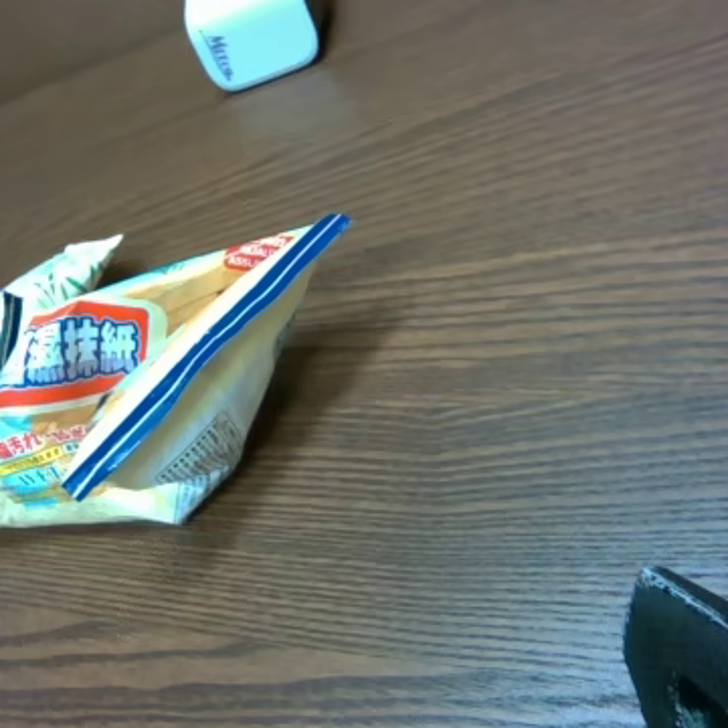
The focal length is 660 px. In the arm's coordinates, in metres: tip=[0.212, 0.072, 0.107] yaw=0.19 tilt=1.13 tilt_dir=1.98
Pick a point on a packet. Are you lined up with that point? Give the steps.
Packet: pixel (120, 405)
Going straight down, the gripper lands at: (488, 726)
Error right in the image ≈ -0.094 m
Error up in the image ≈ 0.092 m
Image right, in the arm's axes = (cos(yaw), sin(yaw)) = (cos(0.19), sin(0.19)) = (0.982, 0.189)
Image up, in the arm's axes = (-sin(yaw), cos(yaw)) = (-0.189, 0.982)
Move = error right * image right + error up * image up = -0.094 * (0.982, 0.189) + 0.092 * (-0.189, 0.982) = (-0.110, 0.073) m
Goal = tip + move = (0.212, 0.072) + (-0.110, 0.073) = (0.102, 0.145) m
Length of the move = sqrt((-0.110)^2 + 0.073^2) = 0.132 m
Lined up (within 0.02 m)? 0.132 >= 0.02, so no
